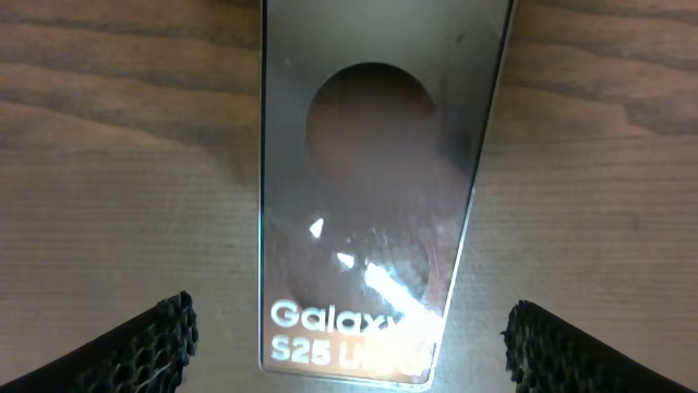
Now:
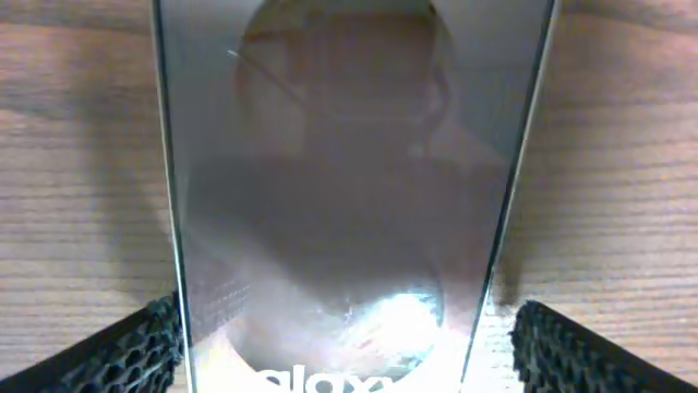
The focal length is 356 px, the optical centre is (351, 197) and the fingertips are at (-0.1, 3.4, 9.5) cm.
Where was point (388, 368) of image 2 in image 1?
[393, 315]
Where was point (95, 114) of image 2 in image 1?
[215, 142]
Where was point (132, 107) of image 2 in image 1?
[239, 138]
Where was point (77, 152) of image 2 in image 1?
[201, 165]
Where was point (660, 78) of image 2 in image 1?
[575, 126]
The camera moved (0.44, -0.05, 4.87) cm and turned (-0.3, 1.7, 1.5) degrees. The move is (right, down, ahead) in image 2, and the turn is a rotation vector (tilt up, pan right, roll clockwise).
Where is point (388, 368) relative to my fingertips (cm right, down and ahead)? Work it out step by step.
In image 1: (393, 315)
Lens distortion: small
With the camera's turn undone = (393, 315) rotated by (0.3, -1.7, -1.5) degrees = (385, 312)
Parallax in y = 312 - 368 = -56 px
Pixels from centre = 312 - 197 = 115 px
Depth = (focal length * move down - pixels from centre * move ahead) / parallax = (356 * (-0.05) - 115 * 4.87) / (-56) = (-17.8 - 560.05) / (-56) = -577.85 / (-56) = 10.3 cm
Right of the camera = (x - centre x) * depth / focal length = (388 - 351) * 10.3 / 356 = 1.1 cm
Down from the camera = (y - centre y) * depth / focal length = (368 - 197) * 10.3 / 356 = 4.9 cm
Offset = (right, down, depth) - fingertips = (1.1, 4.9, 10.3) - (-0.1, 3.4, 9.5) = (1.2, 1.5, 0.8) cm
Between the fingers? maybe
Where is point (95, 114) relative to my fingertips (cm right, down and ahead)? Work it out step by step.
In image 1: (215, 142)
Lens distortion: small
With the camera's turn undone = (215, 142) rotated by (0.3, -1.7, -1.5) degrees = (201, 143)
Parallax in x = 201 - 95 = 106 px
Pixels from centre = 201 - 351 = -150 px
Depth = (focal length * move right - pixels from centre * move ahead) / parallax = (356 * 0.44 - (-150) * 4.87) / 106 = (156.64 - (-730.5)) / 106 = 887.14 / 106 = 8.4 cm
Right of the camera = (x - centre x) * depth / focal length = (95 - 351) * 8.4 / 356 = -6.0 cm
Down from the camera = (y - centre y) * depth / focal length = (114 - 197) * 8.4 / 356 = -2.0 cm
Offset = (right, down, depth) - fingertips = (-6.0, -2.0, 8.4) - (-0.1, 3.4, 9.5) = (-5.9, -5.4, -1.1) cm
Between the fingers? no
